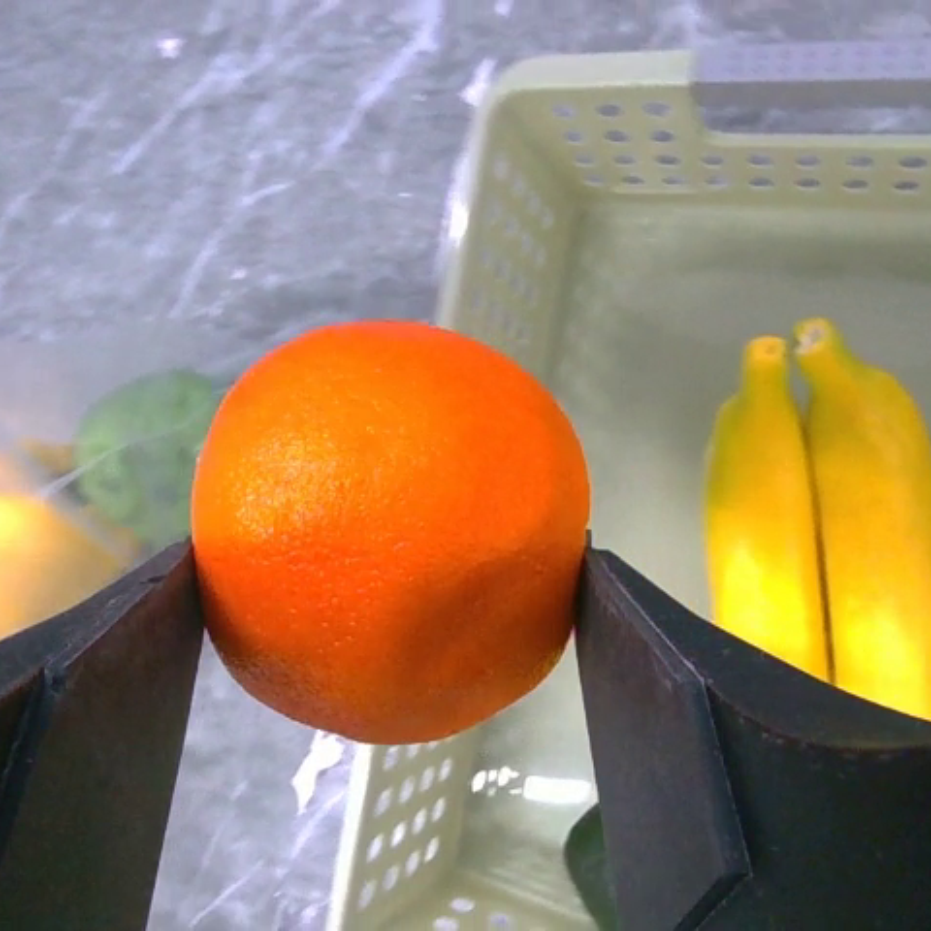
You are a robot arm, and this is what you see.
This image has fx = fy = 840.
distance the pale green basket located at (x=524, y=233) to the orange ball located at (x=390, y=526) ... 20 cm.
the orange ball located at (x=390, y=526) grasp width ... 6 cm.
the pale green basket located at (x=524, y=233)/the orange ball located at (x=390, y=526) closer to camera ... The orange ball.
